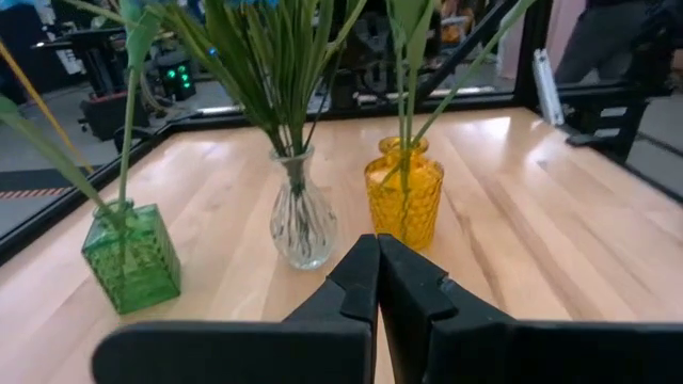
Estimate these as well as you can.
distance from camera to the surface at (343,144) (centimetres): 59
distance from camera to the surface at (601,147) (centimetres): 50
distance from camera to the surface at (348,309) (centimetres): 6
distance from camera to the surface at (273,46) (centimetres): 22
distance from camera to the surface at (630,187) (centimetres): 40
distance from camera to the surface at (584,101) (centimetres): 67
